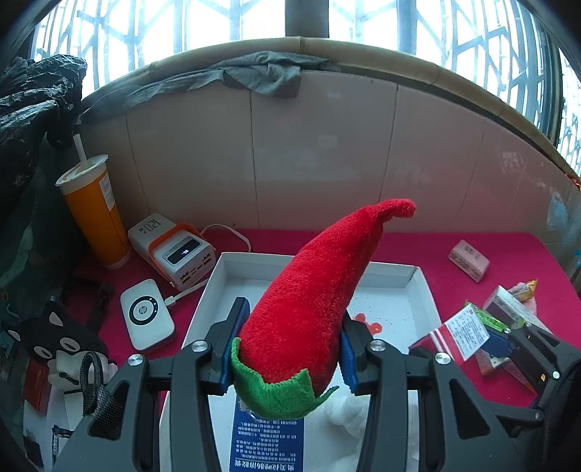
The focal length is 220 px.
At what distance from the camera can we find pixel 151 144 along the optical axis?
0.841 feet

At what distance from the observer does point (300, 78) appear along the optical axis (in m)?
0.211

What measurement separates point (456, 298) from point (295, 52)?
1.312 feet

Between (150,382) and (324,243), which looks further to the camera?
(324,243)

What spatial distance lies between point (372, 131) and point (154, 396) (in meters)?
0.332

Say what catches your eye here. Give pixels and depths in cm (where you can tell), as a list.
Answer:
- red plush chili pepper (312, 290): 8.4 cm
- orange cup (94, 210)
- white tray (421, 287): 22.9 cm
- white router (147, 314): 20.9 cm
- power bank (178, 250): 25.5 cm

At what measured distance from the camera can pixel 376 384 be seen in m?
0.058

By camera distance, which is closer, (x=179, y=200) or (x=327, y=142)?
(x=327, y=142)

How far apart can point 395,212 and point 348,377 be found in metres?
0.069

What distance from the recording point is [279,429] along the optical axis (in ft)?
0.364

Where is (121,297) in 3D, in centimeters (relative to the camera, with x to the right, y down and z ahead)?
(-21.2, 6.7, 22.2)

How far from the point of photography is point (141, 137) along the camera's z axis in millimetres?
246

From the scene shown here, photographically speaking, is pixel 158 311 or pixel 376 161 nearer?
pixel 158 311

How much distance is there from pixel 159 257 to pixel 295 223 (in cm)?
20.9

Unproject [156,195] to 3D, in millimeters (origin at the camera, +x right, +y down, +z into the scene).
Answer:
(-212, -79, 311)

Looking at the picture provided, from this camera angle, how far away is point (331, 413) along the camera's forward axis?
0.134 meters

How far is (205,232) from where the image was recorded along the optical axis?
1.108 feet

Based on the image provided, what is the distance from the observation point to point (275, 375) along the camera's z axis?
0.066 metres
